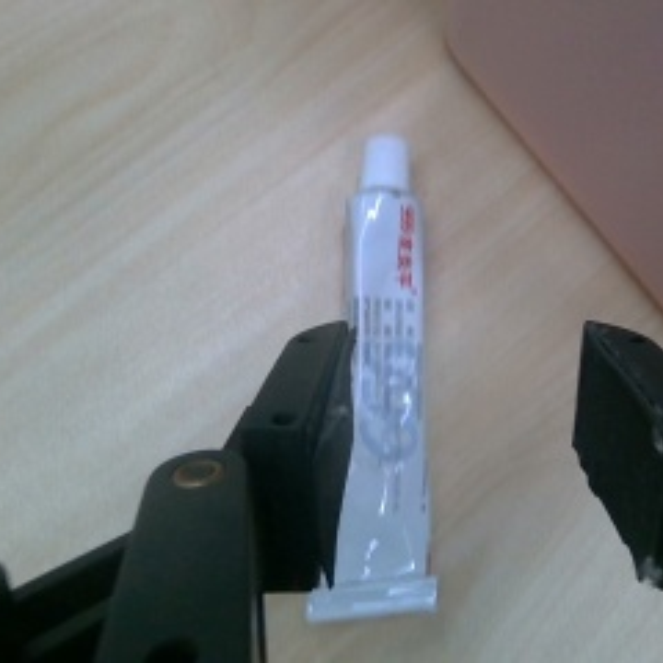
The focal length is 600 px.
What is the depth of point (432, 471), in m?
0.172
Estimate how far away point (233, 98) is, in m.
0.180
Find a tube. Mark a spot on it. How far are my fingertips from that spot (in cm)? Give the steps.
Where the fingertips would meet: at (460, 371), depth ≈ 11.4 cm
Tube: at (385, 363), depth ≈ 15.8 cm
Forward = object depth - fingertip depth = 15.8 - 11.4 = 4.4 cm
Right of the fingertips ≈ -1.6 cm
Down from the fingertips ≈ 0.1 cm
Distance = √(forward² + right² + down²) = √(4.4² + (-1.6)² + 0.1²) = 4.7 cm
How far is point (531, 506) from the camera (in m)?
0.175
